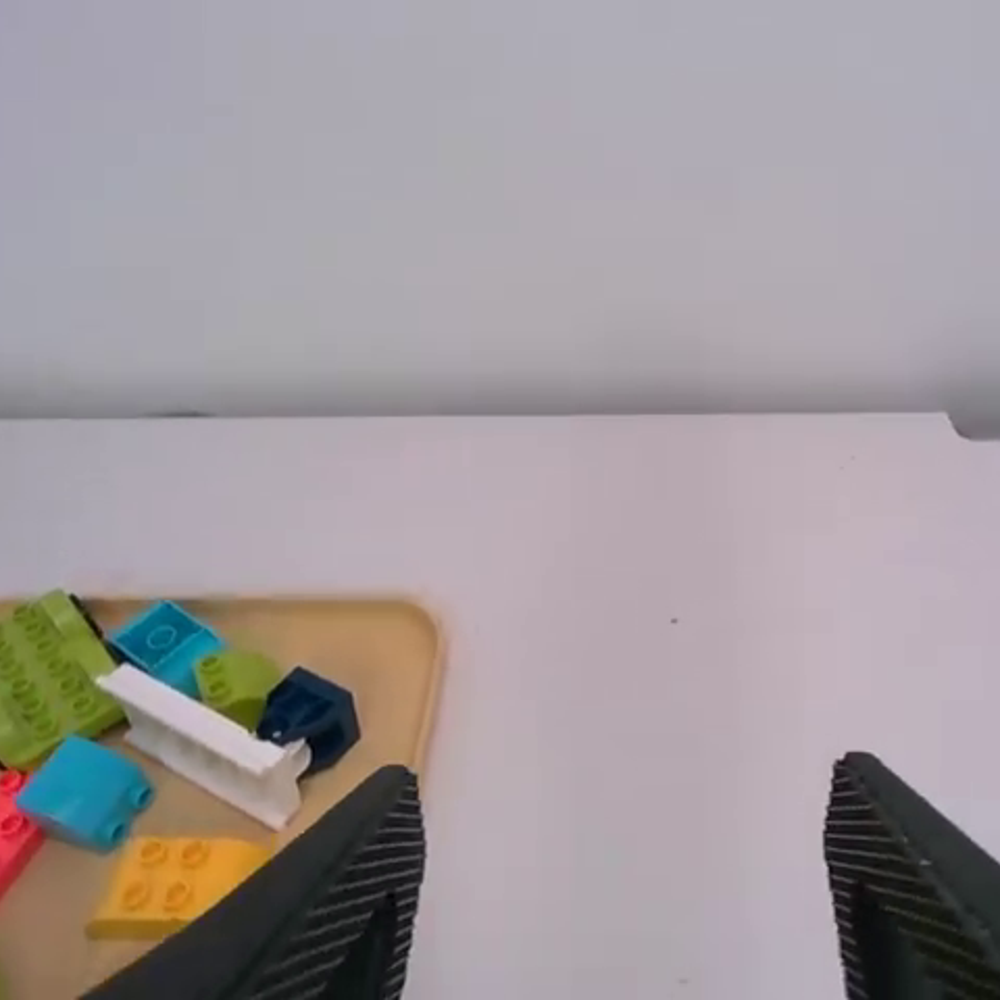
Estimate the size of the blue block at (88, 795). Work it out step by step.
Physical size: about 4.3 cm
Edges: (44, 762), (129, 825)
Apparent size = sqrt((129 - 44)^2 + (825 - 762)^2) = 106 px
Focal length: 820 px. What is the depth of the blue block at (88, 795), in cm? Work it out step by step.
Distance = focal length * physical size / apparent size = 820 * 4.3 / 106 = 33.3 cm
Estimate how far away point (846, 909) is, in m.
0.085
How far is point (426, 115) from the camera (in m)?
0.459
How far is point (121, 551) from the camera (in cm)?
46.9
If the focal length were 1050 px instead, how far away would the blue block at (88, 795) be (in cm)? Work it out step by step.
Distance = focal length * physical size / apparent size = 1050 * 4.3 / 106 = 42.6 cm
